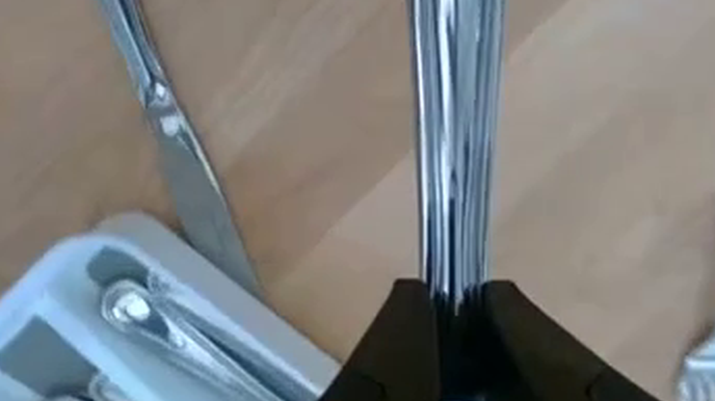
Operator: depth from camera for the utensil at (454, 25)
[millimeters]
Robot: Close to 110 mm.
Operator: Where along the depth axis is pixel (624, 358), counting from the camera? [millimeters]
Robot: 314 mm or so.
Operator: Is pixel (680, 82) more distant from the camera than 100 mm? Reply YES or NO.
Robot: YES
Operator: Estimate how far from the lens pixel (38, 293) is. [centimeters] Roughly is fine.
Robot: It's 25 cm away.
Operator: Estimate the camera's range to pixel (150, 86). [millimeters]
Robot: Around 242 mm.
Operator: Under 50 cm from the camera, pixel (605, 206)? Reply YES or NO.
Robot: YES
